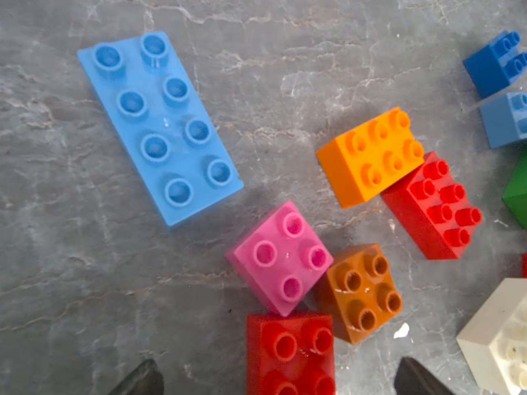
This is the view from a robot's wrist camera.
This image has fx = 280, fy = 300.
**Suppose a detector swapped the horizontal pixel positions of the pink brick at (280, 258) and the orange brick at (372, 157), with x growing rightward. Would the x-value it gives the orange brick at (372, 157) be too large or too small?**
too small

**If the long light-blue brick at (159, 129) should be pushed toward the pink brick at (280, 258), do the fingers go on its left or right side in the camera image?**
left

**Scanning the photo bottom row first and moving up, which gets encountered later, the red square brick at (291, 363) or the long light-blue brick at (159, 129)?**
the long light-blue brick

